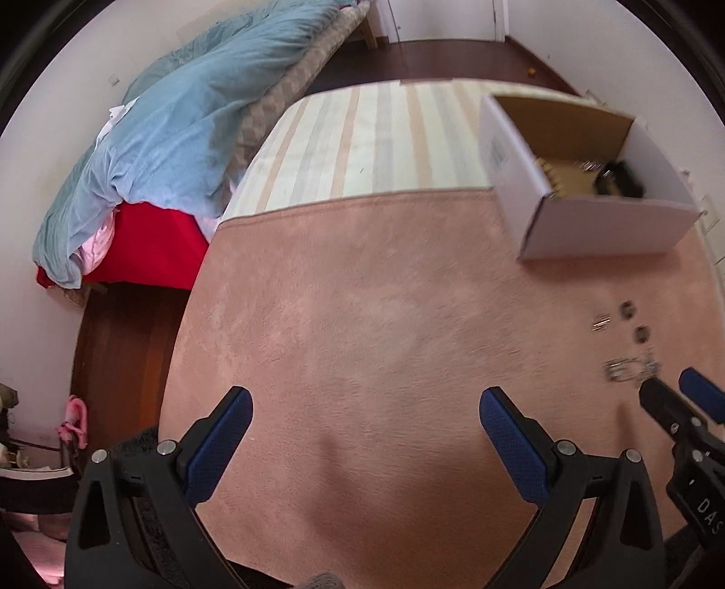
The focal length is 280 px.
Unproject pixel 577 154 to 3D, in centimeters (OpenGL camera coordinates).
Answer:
(21.3, 15.3, -18.4)

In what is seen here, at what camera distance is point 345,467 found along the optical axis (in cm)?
15.6

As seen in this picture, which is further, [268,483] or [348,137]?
[348,137]

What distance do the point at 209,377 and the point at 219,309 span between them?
0.201 feet

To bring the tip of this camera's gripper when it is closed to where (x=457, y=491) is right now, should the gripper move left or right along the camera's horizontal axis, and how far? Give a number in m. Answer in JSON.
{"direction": "right", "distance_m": 0.057}

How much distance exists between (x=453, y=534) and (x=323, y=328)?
16.7 cm

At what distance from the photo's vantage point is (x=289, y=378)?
0.612 ft

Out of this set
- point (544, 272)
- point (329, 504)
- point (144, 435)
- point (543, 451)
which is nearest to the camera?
point (543, 451)

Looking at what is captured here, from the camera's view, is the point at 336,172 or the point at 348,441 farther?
the point at 336,172

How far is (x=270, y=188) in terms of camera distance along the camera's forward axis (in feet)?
0.88

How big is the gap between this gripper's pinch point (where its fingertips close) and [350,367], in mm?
50

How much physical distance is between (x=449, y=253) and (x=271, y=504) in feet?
0.73

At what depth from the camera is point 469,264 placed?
0.18 m

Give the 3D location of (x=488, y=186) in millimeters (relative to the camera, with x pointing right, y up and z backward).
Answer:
(106, 103, -205)

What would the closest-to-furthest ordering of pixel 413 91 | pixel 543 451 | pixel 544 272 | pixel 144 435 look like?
1. pixel 543 451
2. pixel 544 272
3. pixel 144 435
4. pixel 413 91

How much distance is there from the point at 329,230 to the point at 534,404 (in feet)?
0.66

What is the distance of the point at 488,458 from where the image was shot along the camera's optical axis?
0.451 feet

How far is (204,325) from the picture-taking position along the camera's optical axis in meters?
0.22

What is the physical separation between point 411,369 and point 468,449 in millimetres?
63

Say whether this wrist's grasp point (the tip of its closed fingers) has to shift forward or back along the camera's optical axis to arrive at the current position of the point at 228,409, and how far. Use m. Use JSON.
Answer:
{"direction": "back", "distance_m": 0.042}

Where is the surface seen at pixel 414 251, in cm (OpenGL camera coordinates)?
(3.7, 4.1, -19.9)

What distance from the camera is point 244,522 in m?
0.15

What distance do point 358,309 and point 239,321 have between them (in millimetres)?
103

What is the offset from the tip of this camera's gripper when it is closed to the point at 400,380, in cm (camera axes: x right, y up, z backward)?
(2.3, -1.1, -3.8)

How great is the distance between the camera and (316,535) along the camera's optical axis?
0.458 ft

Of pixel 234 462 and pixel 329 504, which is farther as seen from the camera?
pixel 234 462

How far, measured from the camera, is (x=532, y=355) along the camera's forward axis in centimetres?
15.2
